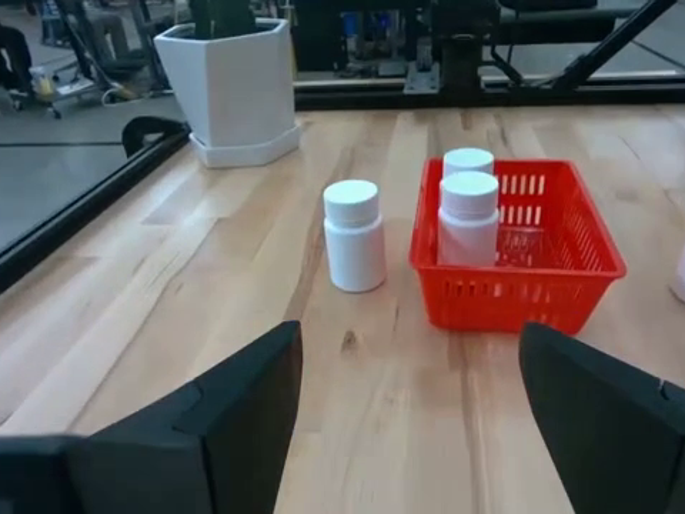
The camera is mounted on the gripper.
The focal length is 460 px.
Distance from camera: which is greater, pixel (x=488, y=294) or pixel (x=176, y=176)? pixel (x=176, y=176)
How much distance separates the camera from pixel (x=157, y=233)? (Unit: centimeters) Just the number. 42.6
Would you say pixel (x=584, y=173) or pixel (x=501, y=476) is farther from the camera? pixel (x=584, y=173)
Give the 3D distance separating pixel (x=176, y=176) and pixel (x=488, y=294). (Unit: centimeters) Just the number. 40.4
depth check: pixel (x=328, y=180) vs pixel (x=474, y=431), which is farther pixel (x=328, y=180)
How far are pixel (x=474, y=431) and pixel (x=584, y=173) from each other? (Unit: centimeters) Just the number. 33.5
